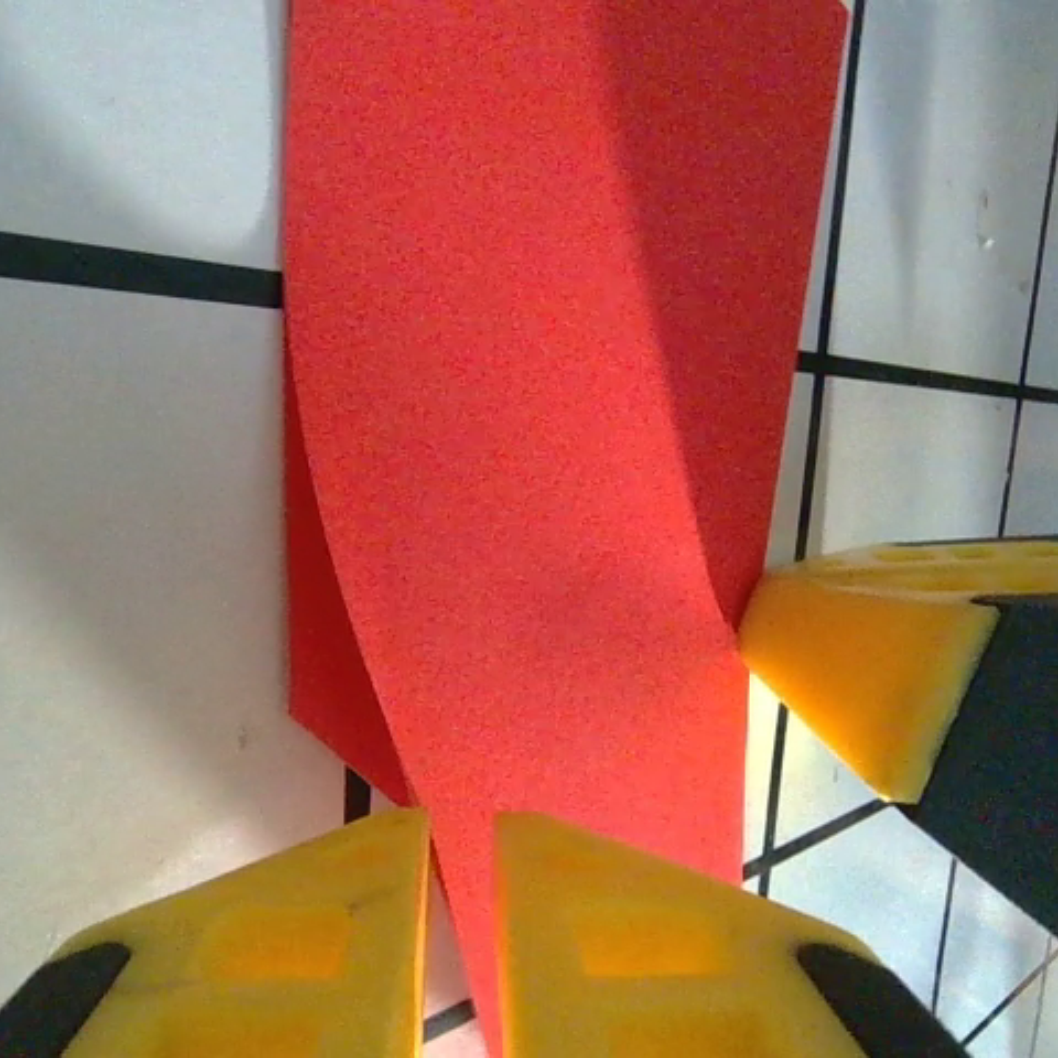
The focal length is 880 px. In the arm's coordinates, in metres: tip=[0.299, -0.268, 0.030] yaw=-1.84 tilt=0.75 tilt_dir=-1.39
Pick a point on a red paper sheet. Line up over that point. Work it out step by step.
Red paper sheet: pixel (549, 214)
Going straight down, the gripper lands at: (352, 786)
Error right in the picture ≈ 0.031 m
Error up in the picture ≈ 0.072 m
Picture right, in the arm's axes = (cos(yaw), sin(yaw)) = (cos(-1.84), sin(-1.84)) = (-0.266, -0.964)
Picture up, in the arm's axes = (-sin(yaw), cos(yaw)) = (0.964, -0.266)
Move = error right * picture right + error up * picture up = 0.031 * (-0.266, -0.964) + 0.072 * (0.964, -0.266) = (0.061, -0.049) m
New position = tip + move = (0.299, -0.268) + (0.061, -0.049) = (0.360, -0.317) m
Distance to move = sqrt(0.061^2 + (-0.049)^2) = 0.078 m
Lined up before moving (within 0.02 m)? 0.078 >= 0.02, so no
